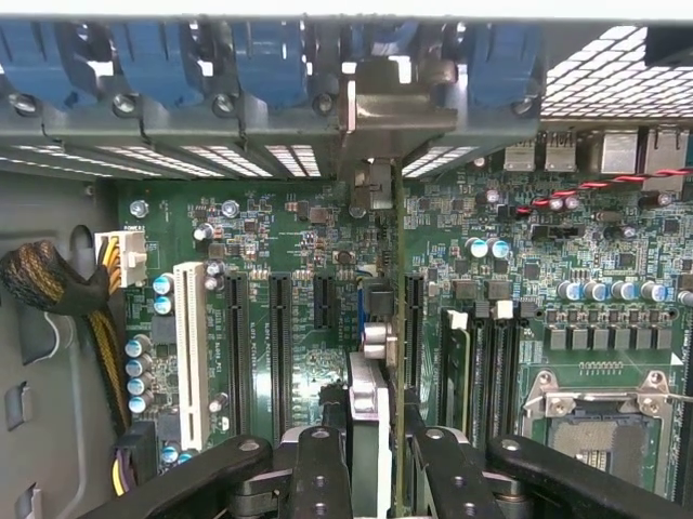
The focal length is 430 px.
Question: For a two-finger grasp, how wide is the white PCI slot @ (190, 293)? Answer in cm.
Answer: 1.3

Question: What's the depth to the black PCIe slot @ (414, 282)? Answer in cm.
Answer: 19.3

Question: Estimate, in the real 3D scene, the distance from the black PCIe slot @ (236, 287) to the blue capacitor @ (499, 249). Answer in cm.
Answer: 12.2

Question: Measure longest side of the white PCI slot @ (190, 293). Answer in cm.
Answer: 8.6

